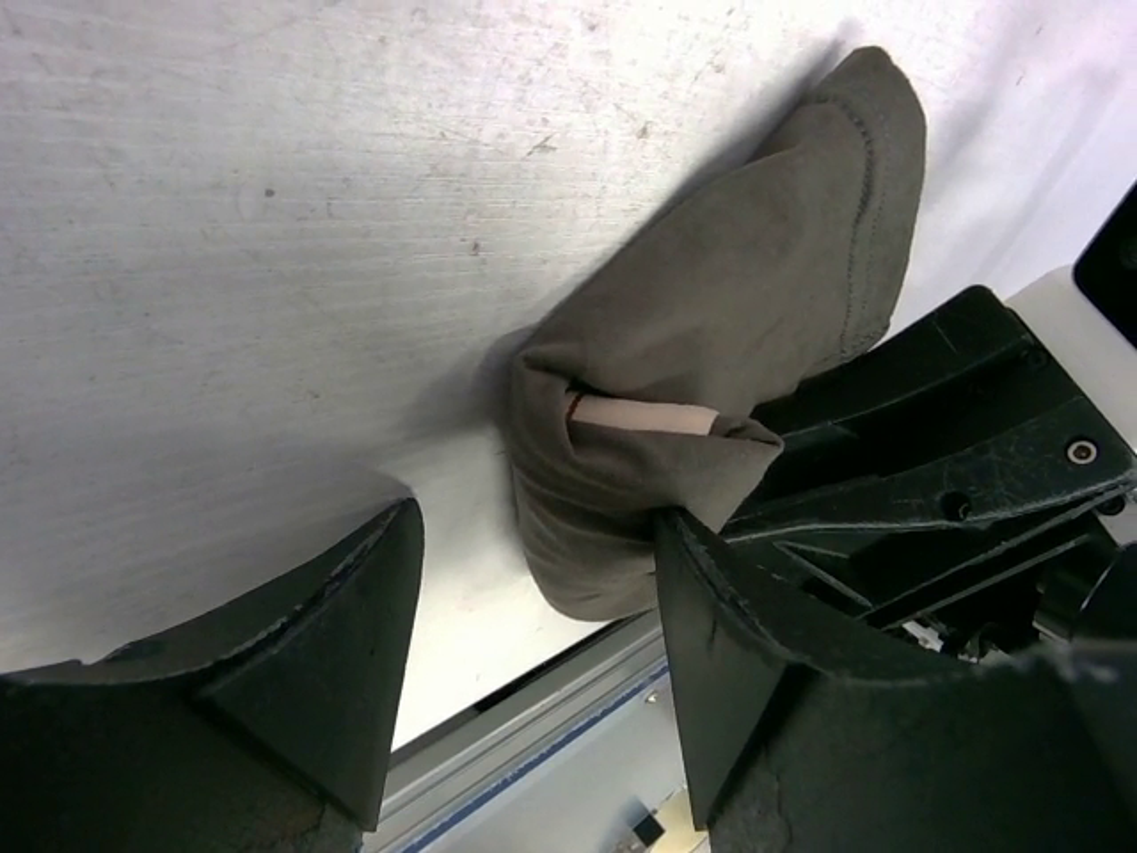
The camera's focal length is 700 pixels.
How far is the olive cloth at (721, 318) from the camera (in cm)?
16.4
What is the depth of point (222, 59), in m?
0.078
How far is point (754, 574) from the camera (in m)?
0.102
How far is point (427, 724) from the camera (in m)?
0.227
